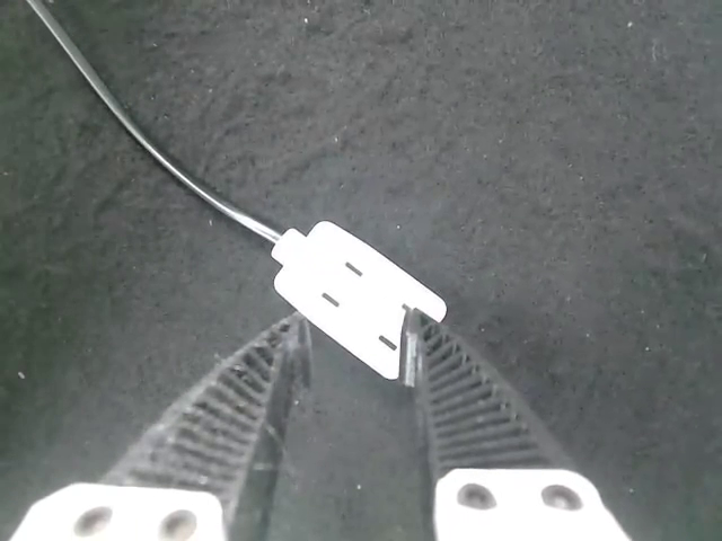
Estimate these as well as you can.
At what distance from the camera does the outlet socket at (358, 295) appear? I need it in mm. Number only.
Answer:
158
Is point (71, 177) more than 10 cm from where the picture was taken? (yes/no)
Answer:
yes
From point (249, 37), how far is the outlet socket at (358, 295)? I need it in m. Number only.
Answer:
0.104
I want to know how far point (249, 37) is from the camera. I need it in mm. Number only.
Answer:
187
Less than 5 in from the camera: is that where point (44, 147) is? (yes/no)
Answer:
no
